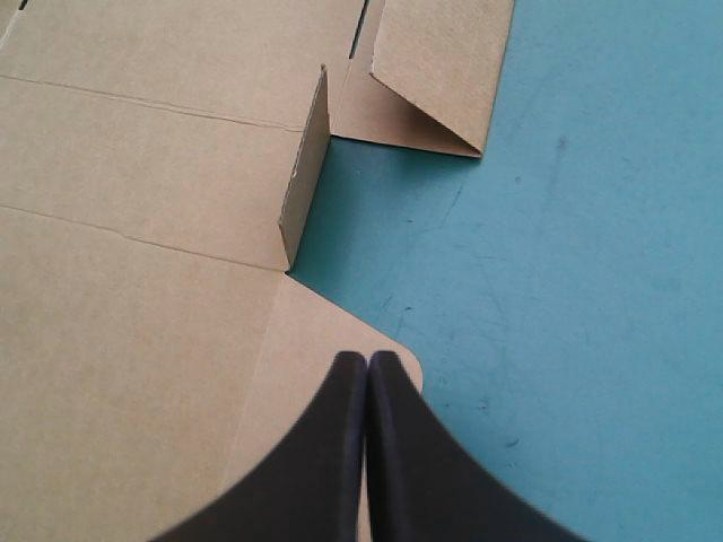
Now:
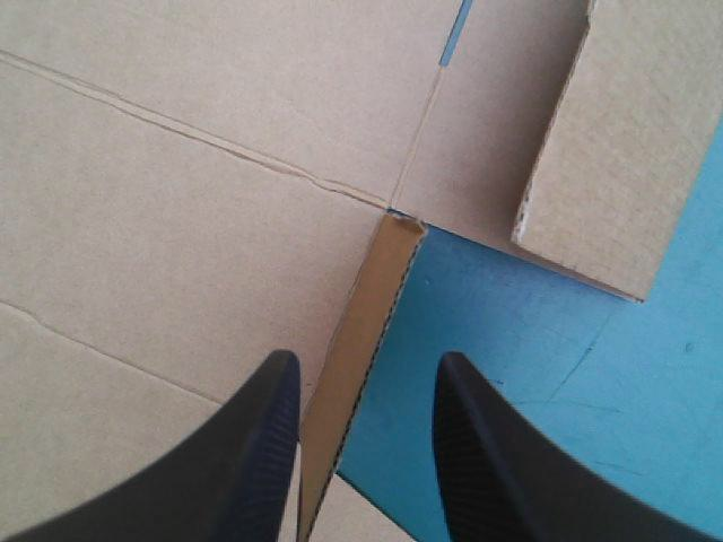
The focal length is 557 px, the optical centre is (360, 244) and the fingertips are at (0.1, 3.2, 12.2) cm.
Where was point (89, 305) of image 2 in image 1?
[154, 219]
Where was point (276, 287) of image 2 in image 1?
[268, 189]
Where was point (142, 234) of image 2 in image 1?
[184, 174]
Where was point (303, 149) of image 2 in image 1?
[277, 113]
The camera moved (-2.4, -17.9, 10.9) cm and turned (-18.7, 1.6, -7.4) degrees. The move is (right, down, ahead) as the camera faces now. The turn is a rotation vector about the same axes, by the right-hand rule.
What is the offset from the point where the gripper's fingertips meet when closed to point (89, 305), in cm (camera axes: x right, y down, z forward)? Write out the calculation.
In image 1: (154, 219)
Lens distortion: small
Corrected for the turn = (154, 219) rotated by (18.7, -1.6, 7.4) degrees = (136, -5)
Shift in y = -5 - 305 = -310 px
Pixels from centre = -5 - 244 = -249 px
Depth = (focal length * move down - pixels from centre * move ahead) / shift = (557 * (-17.9) - (-249) * 10.9) / (-310) = (-9970.3 - (-2714.1)) / (-310) = -7256.2 / (-310) = 23.4 cm
Right of the camera: about -11.2 cm
Down from the camera: about 2.5 cm
Offset = (right, down, depth) - fingertips = (-11.2, 2.5, 23.4) - (0.1, 3.2, 12.2) = (-11.3, -0.7, 11.2) cm
Between the fingers? no
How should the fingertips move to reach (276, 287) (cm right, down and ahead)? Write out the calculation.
In image 1: (268, 189)
Lens distortion: small
Corrected for the turn = (268, 189) rotated by (18.7, -1.6, 7.4) degrees = (263, -23)
Shift in y = -23 - 287 = -310 px
Pixels from centre = -23 - 244 = -267 px
Depth = (focal length * move down - pixels from centre * move ahead) / shift = (557 * (-17.9) - (-267) * 10.9) / (-310) = (-9970.3 - (-2910.3)) / (-310) = -7060 / (-310) = 22.8 cm
Right of the camera = (x - centre x) * depth / focal length = (276 - 360) * 22.8 / 557 = -3.4 cm
Down from the camera = (y - centre y) * depth / focal length = (287 - 244) * 22.8 / 557 = 1.8 cm
Offset = (right, down, depth) - fingertips = (-3.4, 1.8, 22.8) - (0.1, 3.2, 12.2) = (-3.5, -1.4, 10.6) cm
Between the fingers? no
